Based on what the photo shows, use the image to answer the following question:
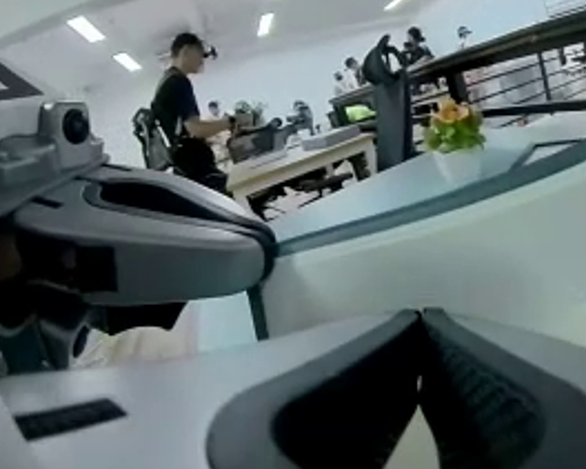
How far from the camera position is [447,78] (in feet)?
3.47

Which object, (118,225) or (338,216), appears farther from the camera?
(338,216)

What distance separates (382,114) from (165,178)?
1.23 m

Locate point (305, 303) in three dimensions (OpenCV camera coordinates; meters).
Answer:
(0.005, 0.030, 0.154)

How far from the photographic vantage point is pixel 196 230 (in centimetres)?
14.2

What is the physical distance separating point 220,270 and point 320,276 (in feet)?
0.13

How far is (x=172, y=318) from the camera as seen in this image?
200mm

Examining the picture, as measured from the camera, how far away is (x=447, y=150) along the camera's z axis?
488 millimetres

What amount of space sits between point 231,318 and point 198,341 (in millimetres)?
49

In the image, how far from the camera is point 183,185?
18.8 centimetres

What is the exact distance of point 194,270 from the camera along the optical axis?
140 millimetres

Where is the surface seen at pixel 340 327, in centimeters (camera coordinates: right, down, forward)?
(1.3, 2.8, 10.4)

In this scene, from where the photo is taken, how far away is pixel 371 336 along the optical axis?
0.315 feet

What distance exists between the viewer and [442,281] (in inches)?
5.54

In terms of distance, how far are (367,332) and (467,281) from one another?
0.07 meters

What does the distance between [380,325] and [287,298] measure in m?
0.06

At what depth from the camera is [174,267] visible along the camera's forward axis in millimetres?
138

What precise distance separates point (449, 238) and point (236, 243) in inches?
3.42

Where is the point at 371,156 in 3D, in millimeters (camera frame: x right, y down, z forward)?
(411, -415, 1771)
